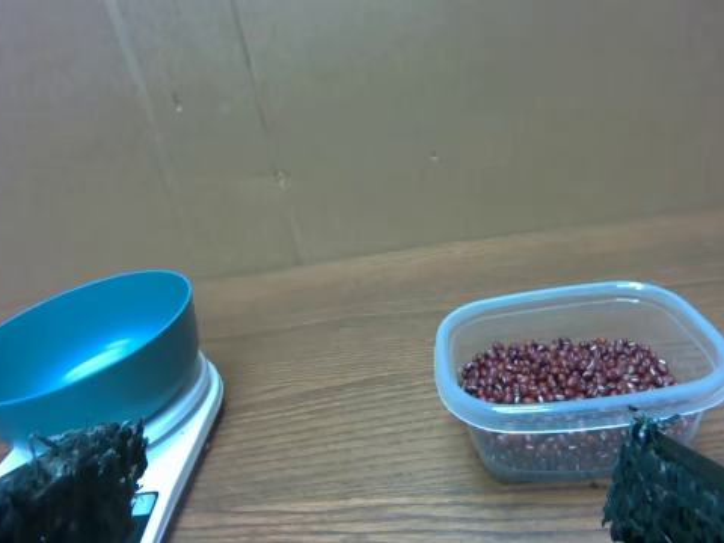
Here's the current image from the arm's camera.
- the bowl at x=543, y=442 forward distance from tips along the gripper's pointing direction (inches): 4.9
- the white scale at x=178, y=429 sideways distance from gripper (inches): left by 5.9
- the bowl at x=543, y=442 lateral position vs fingertips (inches): right by 3.3
- forward TCP travel left to the white scale at x=178, y=429 (inches): 7.8
